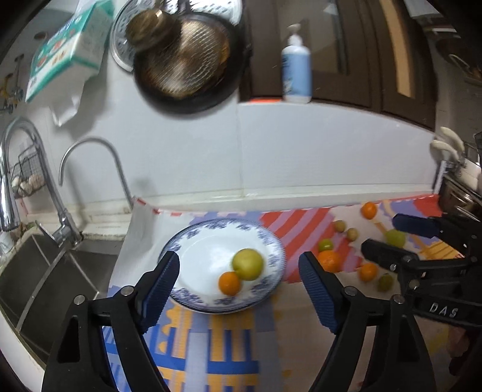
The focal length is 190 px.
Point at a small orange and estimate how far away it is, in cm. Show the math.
Position in the image: (230, 283)
Opposite edges: (218, 283), (241, 283)
Span in pixels = 241 - 218 = 23 px
Physical span ≈ 3.1 cm
Distance = focal length * physical span / span in pixels = 190 * 3.1 / 23 = 25.6 cm
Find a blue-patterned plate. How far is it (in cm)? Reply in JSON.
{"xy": [206, 247], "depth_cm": 34.0}
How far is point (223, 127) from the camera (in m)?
0.345
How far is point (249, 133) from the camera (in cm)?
35.2
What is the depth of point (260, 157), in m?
0.378
